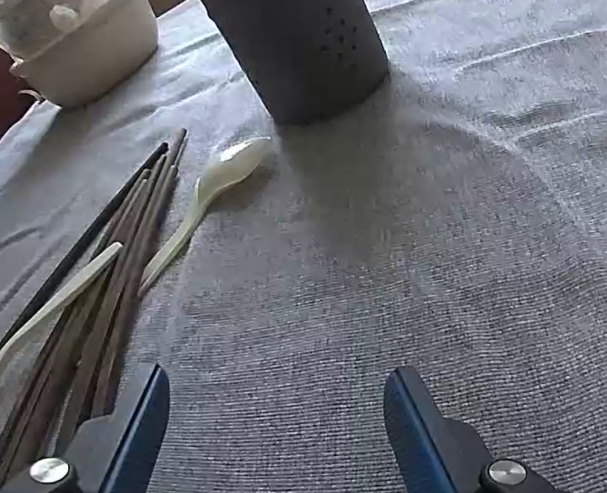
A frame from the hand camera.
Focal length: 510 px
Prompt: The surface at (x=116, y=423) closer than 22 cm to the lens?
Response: yes

